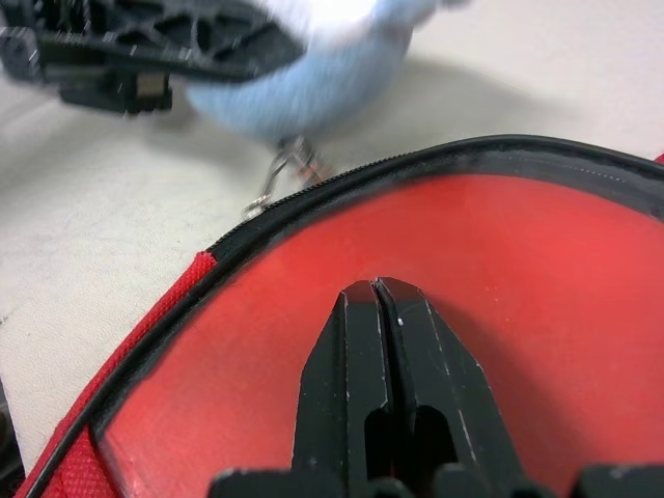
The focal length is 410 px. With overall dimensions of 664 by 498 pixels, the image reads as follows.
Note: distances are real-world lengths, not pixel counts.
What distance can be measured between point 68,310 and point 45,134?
0.134 m

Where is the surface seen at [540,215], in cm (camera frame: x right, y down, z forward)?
(6.0, -0.9, 11.4)

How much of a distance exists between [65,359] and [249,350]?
0.080 m

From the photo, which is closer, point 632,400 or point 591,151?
point 632,400

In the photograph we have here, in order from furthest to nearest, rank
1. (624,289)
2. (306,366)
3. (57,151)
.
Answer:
1. (57,151)
2. (624,289)
3. (306,366)

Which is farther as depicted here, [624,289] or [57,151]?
[57,151]

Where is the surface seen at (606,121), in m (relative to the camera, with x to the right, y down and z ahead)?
(0.110, -0.050, 0.159)

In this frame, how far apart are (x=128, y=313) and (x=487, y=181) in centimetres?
13.0

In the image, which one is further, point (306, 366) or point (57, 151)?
point (57, 151)

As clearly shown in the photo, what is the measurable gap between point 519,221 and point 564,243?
13mm

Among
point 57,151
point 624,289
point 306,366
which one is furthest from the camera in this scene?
point 57,151

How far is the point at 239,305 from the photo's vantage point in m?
0.110

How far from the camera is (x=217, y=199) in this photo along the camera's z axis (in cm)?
17.1

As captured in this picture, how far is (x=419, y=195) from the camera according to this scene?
0.122 m

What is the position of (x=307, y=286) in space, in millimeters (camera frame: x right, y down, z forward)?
(-5, 10, 111)

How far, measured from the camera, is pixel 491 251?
11.0 cm

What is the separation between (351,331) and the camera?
7.3 centimetres

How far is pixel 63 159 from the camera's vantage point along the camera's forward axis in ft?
0.699

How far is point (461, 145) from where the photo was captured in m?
0.128

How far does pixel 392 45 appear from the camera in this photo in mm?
121

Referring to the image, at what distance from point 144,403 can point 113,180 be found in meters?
0.132

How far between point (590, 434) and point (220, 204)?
0.142 meters

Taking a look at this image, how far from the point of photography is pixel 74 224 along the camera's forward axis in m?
0.182
